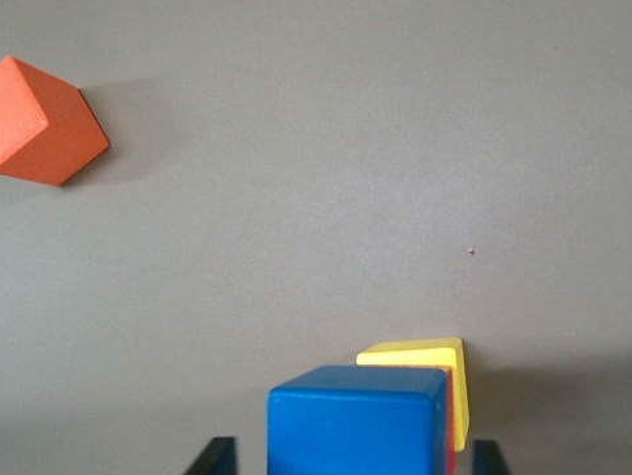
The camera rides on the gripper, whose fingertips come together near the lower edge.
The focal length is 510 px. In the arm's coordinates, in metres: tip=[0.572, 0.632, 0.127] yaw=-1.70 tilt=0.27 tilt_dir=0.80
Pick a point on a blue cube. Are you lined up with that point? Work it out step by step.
Blue cube: at (354, 463)
Where the gripper would land: (359, 461)
Gap right in the image ~ 0.005 m
Gap up in the image ~ 0.007 m
Image right, in the arm's axes = (cos(yaw), sin(yaw)) = (cos(-1.70), sin(-1.70)) = (-0.129, -0.992)
Image up, in the arm's axes = (-sin(yaw), cos(yaw)) = (0.992, -0.129)
Move = gap right * image right + gap up * image up = 0.005 * (-0.129, -0.992) + 0.007 * (0.992, -0.129) = (0.006, -0.006) m
Goal = tip + move = (0.572, 0.632) + (0.006, -0.006) = (0.578, 0.626) m
Distance to move = sqrt(0.006**2 + (-0.006)**2) = 0.008 m
Lined up (within 0.02 m)? 0.008 < 0.02, so yes
